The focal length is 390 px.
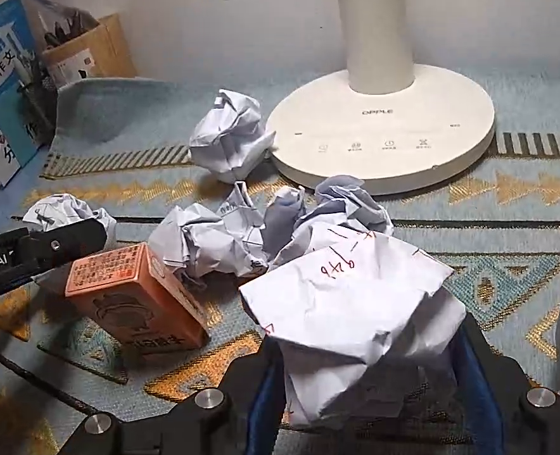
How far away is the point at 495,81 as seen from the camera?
0.265 metres

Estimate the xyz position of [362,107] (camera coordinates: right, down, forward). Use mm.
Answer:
(54, -82, 253)

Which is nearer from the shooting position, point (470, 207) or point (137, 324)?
point (137, 324)

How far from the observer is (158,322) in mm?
155

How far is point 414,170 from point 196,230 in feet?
0.372

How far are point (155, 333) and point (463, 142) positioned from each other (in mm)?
188

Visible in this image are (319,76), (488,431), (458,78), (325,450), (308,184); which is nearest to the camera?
(488,431)

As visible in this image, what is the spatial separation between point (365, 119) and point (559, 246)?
14.3cm

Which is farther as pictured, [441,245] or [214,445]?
[441,245]

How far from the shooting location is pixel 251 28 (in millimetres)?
333

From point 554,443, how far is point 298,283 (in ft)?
0.237

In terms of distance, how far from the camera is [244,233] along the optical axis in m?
0.192

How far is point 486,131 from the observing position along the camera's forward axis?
200 millimetres

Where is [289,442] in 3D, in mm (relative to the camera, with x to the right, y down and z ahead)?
(0, 80, 131)

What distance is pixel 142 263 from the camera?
0.466ft

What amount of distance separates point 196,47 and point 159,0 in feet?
0.220

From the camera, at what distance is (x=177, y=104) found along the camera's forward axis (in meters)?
0.380

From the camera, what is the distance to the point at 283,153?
23.7 centimetres

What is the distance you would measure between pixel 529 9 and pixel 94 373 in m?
0.389

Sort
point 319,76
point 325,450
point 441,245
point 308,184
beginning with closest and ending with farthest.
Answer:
point 325,450
point 441,245
point 308,184
point 319,76

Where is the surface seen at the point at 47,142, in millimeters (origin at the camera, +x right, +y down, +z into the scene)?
(-328, -112, 462)

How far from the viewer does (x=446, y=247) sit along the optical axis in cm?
17.2

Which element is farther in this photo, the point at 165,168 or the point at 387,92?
the point at 165,168
